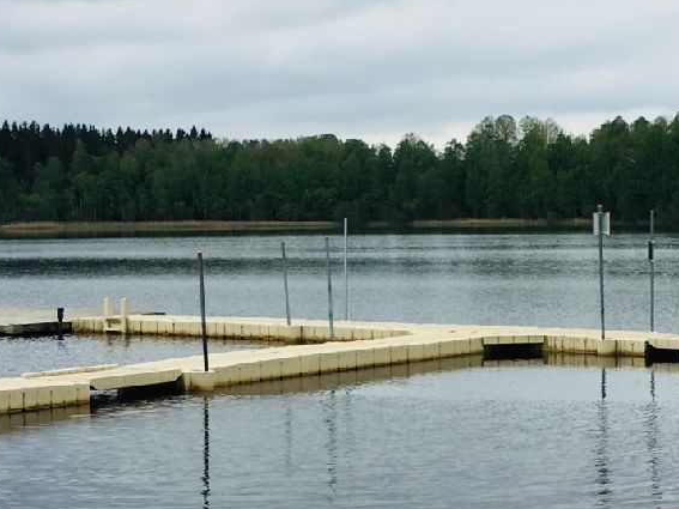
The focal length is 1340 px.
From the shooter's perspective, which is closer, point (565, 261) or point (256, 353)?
point (256, 353)

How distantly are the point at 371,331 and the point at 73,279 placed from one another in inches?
1467

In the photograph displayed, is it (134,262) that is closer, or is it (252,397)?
(252,397)

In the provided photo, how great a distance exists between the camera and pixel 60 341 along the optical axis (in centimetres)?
3121

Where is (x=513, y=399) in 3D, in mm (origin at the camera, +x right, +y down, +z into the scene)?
(2590, 2161, 19816)

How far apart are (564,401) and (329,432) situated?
13.8 feet

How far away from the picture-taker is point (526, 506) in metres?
12.4

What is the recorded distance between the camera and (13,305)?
4639 cm

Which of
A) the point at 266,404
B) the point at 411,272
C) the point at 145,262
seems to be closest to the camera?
the point at 266,404

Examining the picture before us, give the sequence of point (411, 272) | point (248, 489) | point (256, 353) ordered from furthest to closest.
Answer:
1. point (411, 272)
2. point (256, 353)
3. point (248, 489)

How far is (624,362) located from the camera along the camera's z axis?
24218 mm

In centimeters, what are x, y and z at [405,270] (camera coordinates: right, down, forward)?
(323, 76, 6518)

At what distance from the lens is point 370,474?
1423 cm

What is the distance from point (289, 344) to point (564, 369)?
7150 millimetres

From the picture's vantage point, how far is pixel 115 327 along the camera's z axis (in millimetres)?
32174

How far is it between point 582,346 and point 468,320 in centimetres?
1181

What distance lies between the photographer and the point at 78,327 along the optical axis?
108 feet

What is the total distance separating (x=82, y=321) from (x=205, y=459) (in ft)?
59.5

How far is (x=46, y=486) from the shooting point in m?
14.1

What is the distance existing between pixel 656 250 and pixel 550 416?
6049 centimetres

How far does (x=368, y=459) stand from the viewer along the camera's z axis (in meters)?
15.2

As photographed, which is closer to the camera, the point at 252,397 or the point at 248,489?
the point at 248,489

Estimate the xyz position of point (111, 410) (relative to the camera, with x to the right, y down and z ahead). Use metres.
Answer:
(-3.31, 2.27, 19.76)
